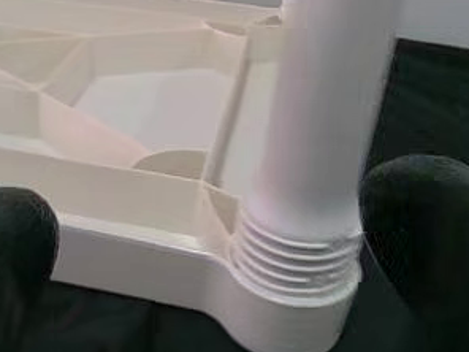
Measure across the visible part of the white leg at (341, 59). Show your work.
Physical span ≈ 2.8 cm
Opposite edges: (286, 49), (387, 69)
Apparent span = √((387 − 286)² + (69 − 49)²) = 103 px
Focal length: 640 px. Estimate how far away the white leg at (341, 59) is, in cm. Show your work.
Distance = focal length × physical span ÷ apparent span = 640 × 2.8 ÷ 103 = 17.4 cm
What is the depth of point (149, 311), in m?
0.219
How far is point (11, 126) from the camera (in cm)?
30.4
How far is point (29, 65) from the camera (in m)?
0.377
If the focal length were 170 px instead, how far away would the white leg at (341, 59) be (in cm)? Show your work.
Distance = focal length × physical span ÷ apparent span = 170 × 2.8 ÷ 103 = 4.6 cm
